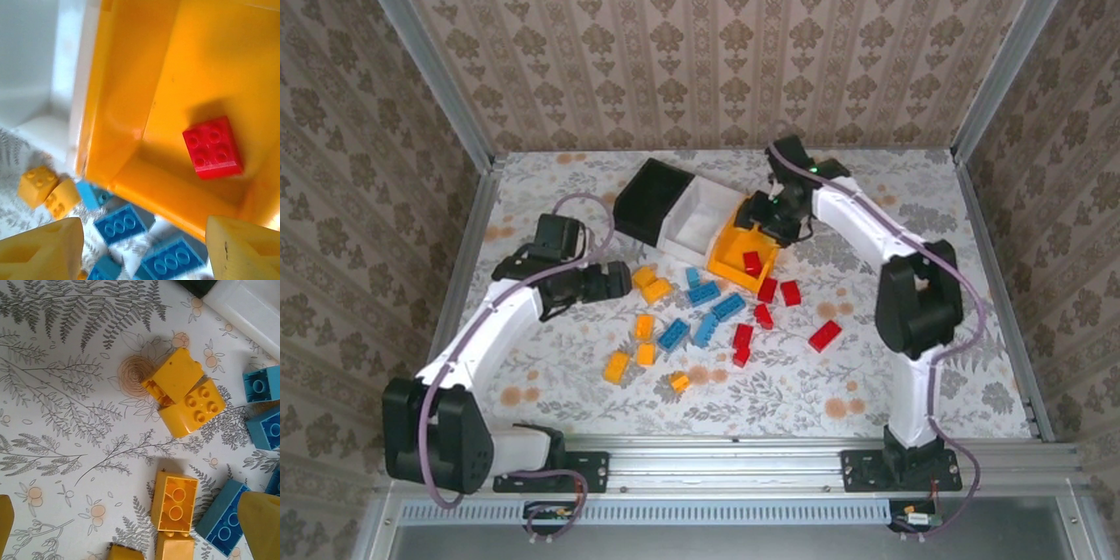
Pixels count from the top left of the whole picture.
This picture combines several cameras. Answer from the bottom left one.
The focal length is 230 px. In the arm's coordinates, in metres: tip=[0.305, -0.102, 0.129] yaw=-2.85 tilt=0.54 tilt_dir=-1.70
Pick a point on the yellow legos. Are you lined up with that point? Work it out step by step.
Yellow legos: at (183, 391)
Where the gripper would land: (94, 463)
Gap right in the image ≈ 0.072 m
Gap up in the image ≈ 0.062 m
Image right, in the arm's axes = (cos(yaw), sin(yaw)) = (cos(-2.85), sin(-2.85)) = (-0.958, -0.287)
Image up, in the arm's axes = (-sin(yaw), cos(yaw)) = (0.287, -0.958)
Move = gap right · image right + gap up · image up = 0.072 · (-0.958, -0.287) + 0.062 · (0.287, -0.958) = (-0.051, -0.080) m
Target = tip + move = (0.305, -0.102) + (-0.051, -0.080) = (0.254, -0.182) m
Length of the move = √((-0.051)² + (-0.080)²) = 0.095 m
Lined up (within 0.02 m)? 0.095 ≥ 0.02, so no
